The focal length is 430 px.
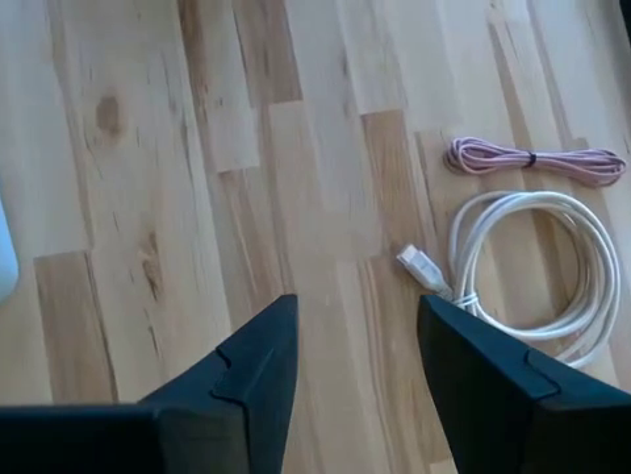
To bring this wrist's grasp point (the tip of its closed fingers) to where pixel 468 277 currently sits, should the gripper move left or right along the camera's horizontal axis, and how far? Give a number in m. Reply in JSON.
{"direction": "right", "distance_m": 0.108}

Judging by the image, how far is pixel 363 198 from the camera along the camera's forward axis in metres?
0.351

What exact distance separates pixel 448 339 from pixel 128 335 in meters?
0.293

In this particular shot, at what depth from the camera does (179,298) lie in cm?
32.6

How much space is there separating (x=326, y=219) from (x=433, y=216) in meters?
0.090

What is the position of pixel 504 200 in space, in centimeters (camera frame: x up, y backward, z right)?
(3.0, -34.6, 15.5)

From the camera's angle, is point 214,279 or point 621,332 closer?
point 214,279

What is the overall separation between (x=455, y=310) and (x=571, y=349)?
0.312m

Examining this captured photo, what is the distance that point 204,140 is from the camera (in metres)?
0.341

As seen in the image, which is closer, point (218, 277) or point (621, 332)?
point (218, 277)

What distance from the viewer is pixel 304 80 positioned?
1.168ft

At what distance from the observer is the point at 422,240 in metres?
0.353

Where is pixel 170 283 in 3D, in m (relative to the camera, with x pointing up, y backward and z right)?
(-0.036, -0.326, -0.111)

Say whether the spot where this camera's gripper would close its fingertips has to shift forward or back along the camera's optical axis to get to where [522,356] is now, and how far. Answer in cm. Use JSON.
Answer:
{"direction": "back", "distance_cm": 3.8}

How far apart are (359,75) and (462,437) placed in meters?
0.332

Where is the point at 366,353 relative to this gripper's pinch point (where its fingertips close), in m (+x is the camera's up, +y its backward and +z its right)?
(-0.074, -0.229, 0.028)

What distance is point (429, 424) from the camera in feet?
1.106

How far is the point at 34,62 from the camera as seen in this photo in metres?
0.332

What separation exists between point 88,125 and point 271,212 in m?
0.156

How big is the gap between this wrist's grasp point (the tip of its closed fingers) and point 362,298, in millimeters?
236

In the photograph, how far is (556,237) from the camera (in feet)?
1.201

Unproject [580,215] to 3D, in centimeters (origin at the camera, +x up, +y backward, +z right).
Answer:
(1.8, -34.5, 21.8)

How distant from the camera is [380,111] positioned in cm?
36.1

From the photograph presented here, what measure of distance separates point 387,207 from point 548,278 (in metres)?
0.154
